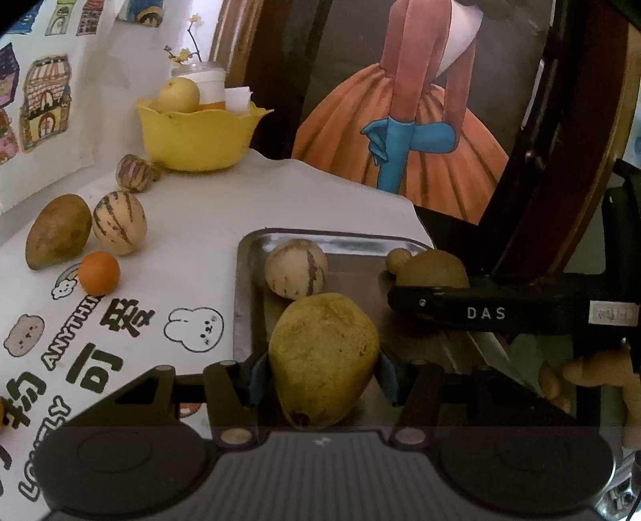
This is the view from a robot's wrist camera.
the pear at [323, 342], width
about 0.048 meters

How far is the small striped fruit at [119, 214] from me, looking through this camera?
about 0.187 meters

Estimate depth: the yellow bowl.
about 0.337 meters

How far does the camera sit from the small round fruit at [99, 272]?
about 0.163 meters

